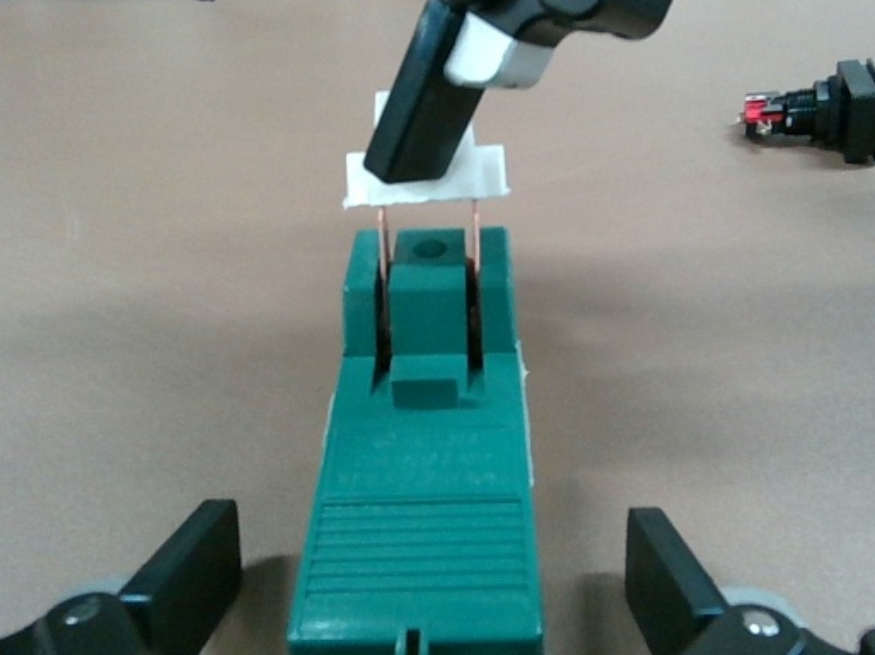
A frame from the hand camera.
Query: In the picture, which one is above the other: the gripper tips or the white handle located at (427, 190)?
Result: The white handle located at (427, 190).
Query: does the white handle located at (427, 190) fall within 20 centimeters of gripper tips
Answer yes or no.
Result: Yes.
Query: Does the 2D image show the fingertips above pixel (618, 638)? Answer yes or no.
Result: Yes.
